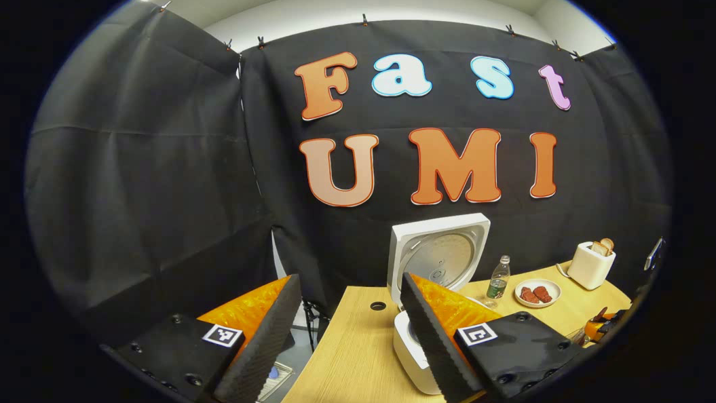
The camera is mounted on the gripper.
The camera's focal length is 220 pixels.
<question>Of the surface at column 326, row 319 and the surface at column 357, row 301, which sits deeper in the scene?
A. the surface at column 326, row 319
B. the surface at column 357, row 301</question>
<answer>A</answer>
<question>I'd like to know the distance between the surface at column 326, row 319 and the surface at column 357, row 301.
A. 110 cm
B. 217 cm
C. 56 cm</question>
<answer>C</answer>
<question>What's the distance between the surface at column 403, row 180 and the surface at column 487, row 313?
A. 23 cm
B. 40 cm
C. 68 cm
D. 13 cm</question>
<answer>C</answer>
